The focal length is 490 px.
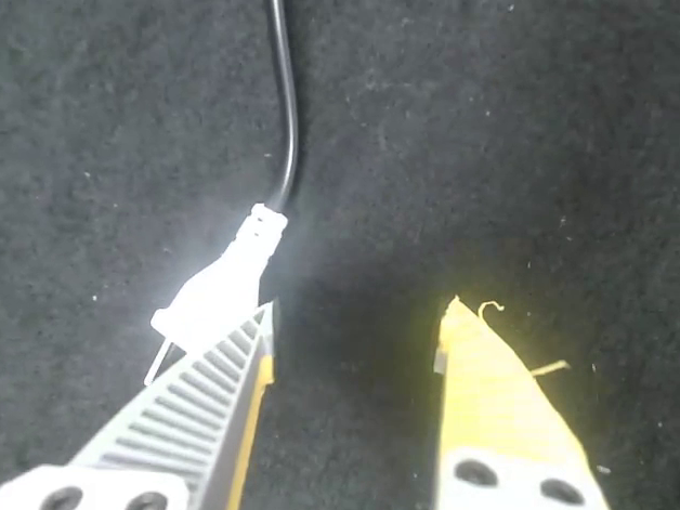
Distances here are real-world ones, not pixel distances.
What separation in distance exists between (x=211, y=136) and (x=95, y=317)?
56 mm

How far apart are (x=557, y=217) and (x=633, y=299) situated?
32 mm

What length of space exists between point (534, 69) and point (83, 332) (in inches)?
5.10

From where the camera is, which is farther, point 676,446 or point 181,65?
point 676,446

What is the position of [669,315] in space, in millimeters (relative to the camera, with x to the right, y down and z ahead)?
(89, 16, 136)

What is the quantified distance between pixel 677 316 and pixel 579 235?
0.038 metres

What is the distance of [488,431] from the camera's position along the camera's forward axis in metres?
0.084

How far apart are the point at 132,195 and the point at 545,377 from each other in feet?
0.390

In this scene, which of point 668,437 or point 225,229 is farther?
point 668,437

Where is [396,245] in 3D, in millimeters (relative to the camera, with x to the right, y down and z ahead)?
(15, -3, 126)

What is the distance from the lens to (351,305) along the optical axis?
5.12 inches

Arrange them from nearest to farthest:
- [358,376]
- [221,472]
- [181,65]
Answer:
[221,472]
[181,65]
[358,376]

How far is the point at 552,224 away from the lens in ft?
0.419

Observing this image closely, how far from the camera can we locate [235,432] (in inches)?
3.51

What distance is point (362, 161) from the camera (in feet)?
0.395

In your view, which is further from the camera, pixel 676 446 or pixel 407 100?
pixel 676 446

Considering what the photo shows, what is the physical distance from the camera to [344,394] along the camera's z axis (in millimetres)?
136

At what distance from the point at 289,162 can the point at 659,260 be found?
100 mm

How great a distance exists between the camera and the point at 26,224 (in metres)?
0.120

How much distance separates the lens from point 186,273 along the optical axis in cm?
12.5

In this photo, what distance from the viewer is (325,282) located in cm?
12.8

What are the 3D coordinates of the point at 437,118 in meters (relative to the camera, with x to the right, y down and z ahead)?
(0.024, -0.033, 0.119)

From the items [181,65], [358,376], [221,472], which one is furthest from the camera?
[358,376]
